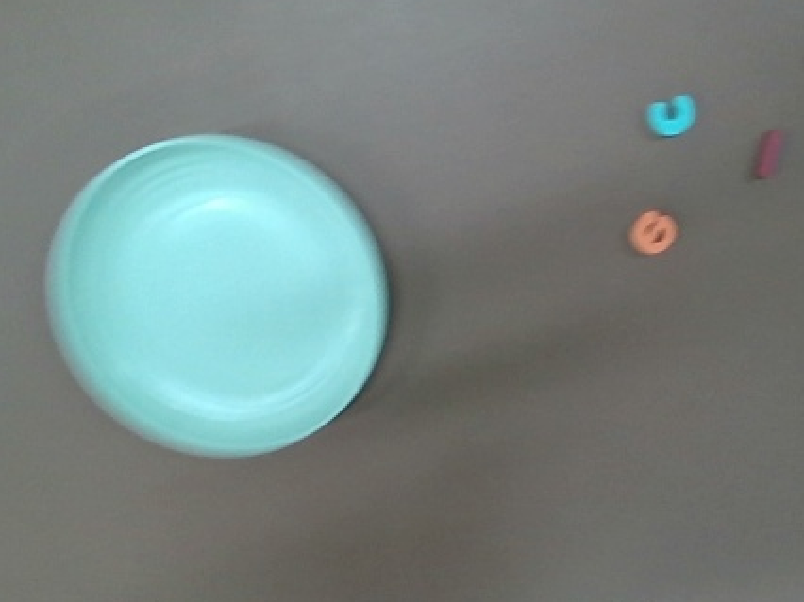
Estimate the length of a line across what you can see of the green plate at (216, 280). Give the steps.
Real span ≈ 19.8 cm
Edge pixels: (217, 136), (217, 455)
Span in pixels = 455 − 136 = 319 px
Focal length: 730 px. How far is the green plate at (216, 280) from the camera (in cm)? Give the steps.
Depth = focal length × real span / span in pixels = 730 × 19.8 / 319 = 45.3 cm
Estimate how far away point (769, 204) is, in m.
0.461
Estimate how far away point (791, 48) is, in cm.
43.4
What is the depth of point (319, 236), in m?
0.445
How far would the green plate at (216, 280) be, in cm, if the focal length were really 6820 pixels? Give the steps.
Depth = focal length × real span / span in pixels = 6820 × 19.8 / 319 = 423.3 cm
